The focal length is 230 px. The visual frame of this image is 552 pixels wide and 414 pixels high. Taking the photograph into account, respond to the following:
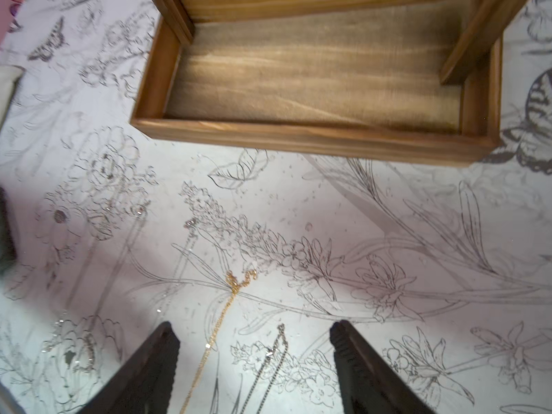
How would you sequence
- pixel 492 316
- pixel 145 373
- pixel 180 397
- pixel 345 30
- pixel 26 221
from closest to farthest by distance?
pixel 145 373 → pixel 492 316 → pixel 180 397 → pixel 345 30 → pixel 26 221

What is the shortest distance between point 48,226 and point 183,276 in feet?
0.689

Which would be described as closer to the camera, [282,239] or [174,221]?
[282,239]

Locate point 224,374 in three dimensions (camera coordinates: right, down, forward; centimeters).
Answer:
(-4.6, 13.6, 20.0)

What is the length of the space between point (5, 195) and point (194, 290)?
1.096 ft

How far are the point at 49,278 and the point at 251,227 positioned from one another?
0.853 ft

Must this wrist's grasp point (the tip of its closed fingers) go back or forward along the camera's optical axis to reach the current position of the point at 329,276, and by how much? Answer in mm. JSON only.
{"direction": "forward", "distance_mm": 104}

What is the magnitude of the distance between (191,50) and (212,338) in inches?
11.71

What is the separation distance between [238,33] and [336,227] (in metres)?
0.228

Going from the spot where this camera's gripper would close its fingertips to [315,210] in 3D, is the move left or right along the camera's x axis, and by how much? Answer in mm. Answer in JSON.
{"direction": "right", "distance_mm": 43}

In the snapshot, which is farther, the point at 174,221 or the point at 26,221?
the point at 26,221

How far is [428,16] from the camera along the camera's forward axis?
220mm

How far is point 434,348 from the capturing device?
0.178m

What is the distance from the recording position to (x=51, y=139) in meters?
0.298

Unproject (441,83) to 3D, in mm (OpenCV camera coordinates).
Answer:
(136, -96, 206)

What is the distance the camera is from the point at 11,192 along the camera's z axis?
296mm

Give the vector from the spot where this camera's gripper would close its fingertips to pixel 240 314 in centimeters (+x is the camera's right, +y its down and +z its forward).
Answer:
(-2.3, 4.0, 11.1)

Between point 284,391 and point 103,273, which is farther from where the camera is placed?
point 103,273

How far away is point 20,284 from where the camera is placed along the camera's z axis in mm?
263

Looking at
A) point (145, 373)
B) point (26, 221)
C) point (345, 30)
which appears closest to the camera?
point (145, 373)

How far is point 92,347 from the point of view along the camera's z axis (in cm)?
22.8

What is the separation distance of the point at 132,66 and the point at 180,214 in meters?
0.210

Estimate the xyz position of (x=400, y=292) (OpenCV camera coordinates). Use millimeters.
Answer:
(93, 60, 188)

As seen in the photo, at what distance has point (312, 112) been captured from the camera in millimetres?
225

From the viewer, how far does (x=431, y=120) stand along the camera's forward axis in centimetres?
20.4

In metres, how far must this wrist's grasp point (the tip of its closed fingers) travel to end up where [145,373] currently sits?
0.041

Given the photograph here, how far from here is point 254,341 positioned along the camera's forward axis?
0.658ft
